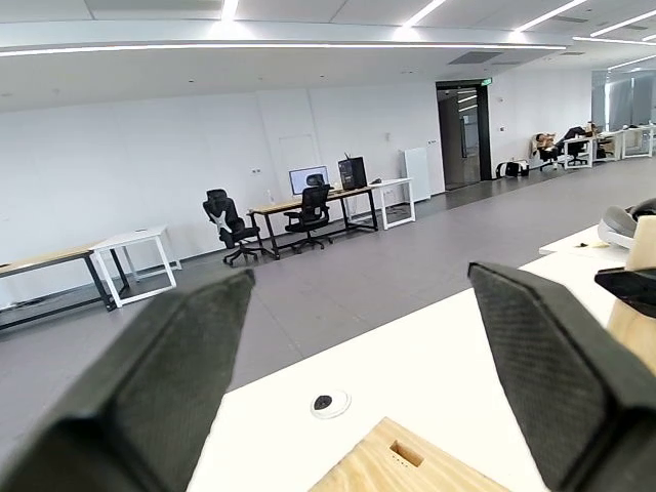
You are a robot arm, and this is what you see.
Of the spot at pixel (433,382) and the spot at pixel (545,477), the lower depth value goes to the spot at pixel (545,477).
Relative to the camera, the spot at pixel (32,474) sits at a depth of 4.1 centimetres.
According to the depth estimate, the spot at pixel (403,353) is 50.7 centimetres from the camera.
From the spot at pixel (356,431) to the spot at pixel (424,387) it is 11.6 centimetres.
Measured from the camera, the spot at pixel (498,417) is 36.9 centimetres away.
